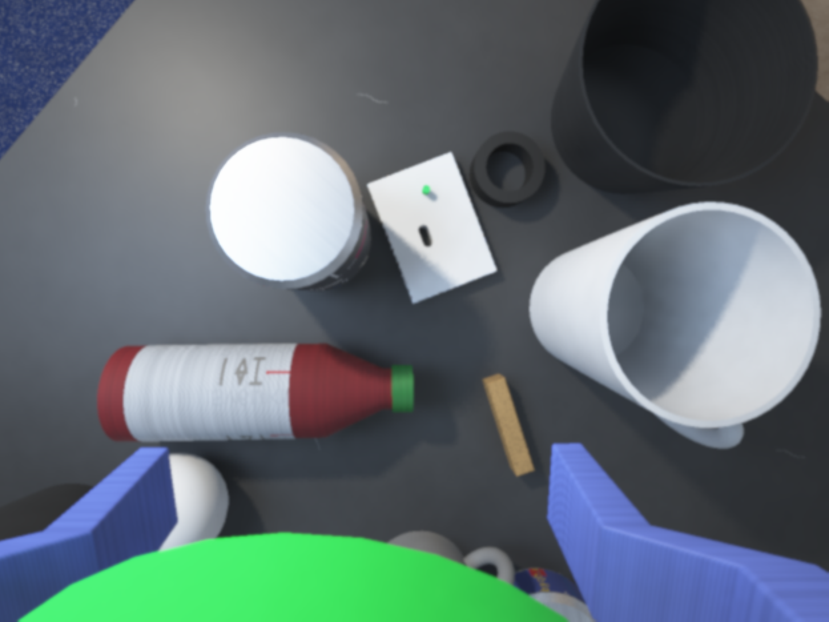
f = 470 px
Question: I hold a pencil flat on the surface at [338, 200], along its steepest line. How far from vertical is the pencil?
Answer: 90°.

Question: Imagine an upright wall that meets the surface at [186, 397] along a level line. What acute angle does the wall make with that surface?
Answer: 85°.

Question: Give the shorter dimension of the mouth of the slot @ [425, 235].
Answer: 0.007 m.

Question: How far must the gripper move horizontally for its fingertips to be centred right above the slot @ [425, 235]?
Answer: 0.088 m.

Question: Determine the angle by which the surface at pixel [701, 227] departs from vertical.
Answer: 3°.

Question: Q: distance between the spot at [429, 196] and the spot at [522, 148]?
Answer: 0.070 m.

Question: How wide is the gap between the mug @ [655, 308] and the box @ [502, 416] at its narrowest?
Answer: 0.036 m.

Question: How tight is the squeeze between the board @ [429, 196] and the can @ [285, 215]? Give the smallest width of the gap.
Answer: 0.008 m.

